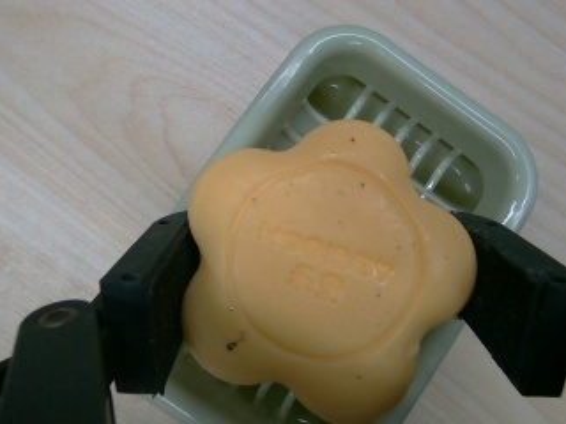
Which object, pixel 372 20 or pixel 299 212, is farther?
pixel 372 20

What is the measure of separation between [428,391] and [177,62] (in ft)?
0.493

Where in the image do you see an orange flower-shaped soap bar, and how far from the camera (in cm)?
(324, 265), 7.2 cm

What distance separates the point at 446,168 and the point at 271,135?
0.062 meters

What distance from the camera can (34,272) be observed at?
13.3 centimetres

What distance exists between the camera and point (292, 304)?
7.1 centimetres

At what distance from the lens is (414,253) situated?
0.236 feet

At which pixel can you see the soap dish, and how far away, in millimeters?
[490, 159], 116 millimeters

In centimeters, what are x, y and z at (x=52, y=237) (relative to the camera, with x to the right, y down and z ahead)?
(-8.0, 0.9, 13.4)

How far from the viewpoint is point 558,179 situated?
145 mm

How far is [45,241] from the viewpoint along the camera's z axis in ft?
0.440

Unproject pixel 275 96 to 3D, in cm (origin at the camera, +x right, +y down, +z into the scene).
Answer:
(-0.2, -3.3, 11.1)

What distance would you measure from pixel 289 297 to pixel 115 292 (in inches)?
1.18

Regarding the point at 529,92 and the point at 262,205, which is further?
the point at 529,92

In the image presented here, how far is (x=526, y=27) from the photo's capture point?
0.490 ft

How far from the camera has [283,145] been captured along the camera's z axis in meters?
0.125

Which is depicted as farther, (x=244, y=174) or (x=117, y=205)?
(x=117, y=205)

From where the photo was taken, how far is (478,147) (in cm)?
11.7

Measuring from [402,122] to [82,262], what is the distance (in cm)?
12.1
